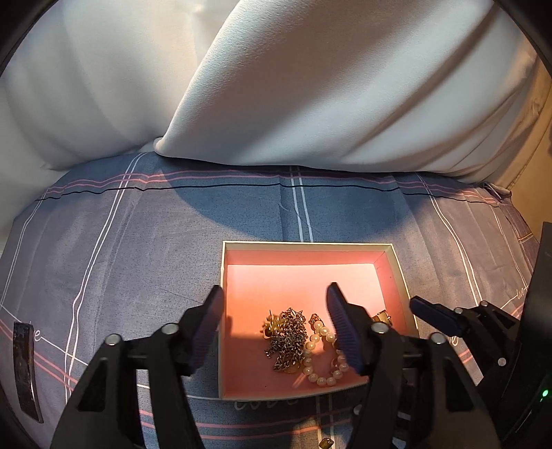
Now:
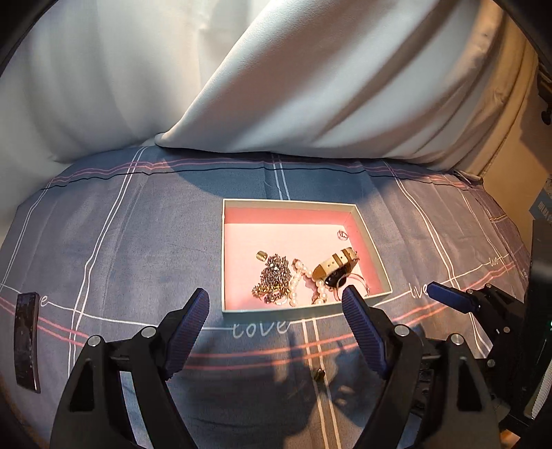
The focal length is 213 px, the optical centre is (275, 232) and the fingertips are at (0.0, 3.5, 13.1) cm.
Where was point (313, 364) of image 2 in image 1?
[323, 433]
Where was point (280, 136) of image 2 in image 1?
[303, 148]
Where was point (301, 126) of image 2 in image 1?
[331, 137]
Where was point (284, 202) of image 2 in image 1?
[300, 244]
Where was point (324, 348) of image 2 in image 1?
[336, 418]
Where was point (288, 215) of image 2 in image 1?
[308, 257]
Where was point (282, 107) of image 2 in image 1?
[305, 112]
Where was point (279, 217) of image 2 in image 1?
[296, 259]
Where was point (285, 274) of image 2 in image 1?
[299, 335]
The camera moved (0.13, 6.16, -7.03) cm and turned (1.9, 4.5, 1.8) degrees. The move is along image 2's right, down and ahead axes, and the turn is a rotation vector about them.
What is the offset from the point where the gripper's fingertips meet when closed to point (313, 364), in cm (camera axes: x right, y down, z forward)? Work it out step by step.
Match in image 1: (323, 433)
Lens distortion: too large to triangulate
Depth: about 20.6 cm
Right of the camera: about 4.4 cm
Down from the camera: about 15.0 cm
Offset = (right, down, depth) - fingertips = (4.4, 15.0, 20.6) - (0.0, 3.5, 13.1) = (4.4, 11.5, 7.5) cm
Would closing now pinch that exact spot? no
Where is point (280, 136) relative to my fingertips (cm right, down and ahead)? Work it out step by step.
Match in image 1: (303, 148)
Lens distortion: too large to triangulate
Depth: about 31.9 cm
Right of the camera: about 0.9 cm
Down from the camera: about -15.6 cm
Offset = (right, down, depth) - fingertips = (0.9, -15.6, 31.9) - (0.0, 3.5, 13.1) = (0.9, -19.1, 18.8) cm
Would closing now pinch that exact spot? no
